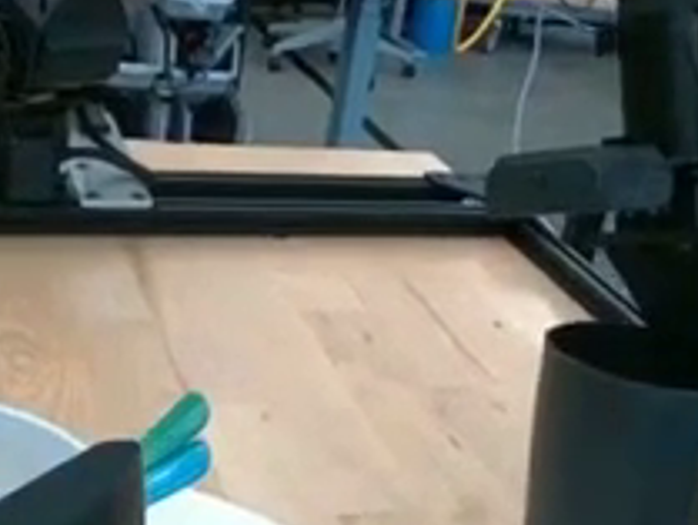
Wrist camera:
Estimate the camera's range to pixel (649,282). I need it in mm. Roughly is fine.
approximately 391 mm
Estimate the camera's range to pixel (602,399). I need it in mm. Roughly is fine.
approximately 366 mm
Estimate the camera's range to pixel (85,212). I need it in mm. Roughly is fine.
approximately 716 mm
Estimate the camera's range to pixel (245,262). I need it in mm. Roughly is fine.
approximately 728 mm
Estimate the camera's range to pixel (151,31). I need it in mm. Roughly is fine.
approximately 2296 mm
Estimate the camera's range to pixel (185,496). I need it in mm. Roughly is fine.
approximately 484 mm
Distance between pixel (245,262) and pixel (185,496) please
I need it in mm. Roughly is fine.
approximately 266 mm
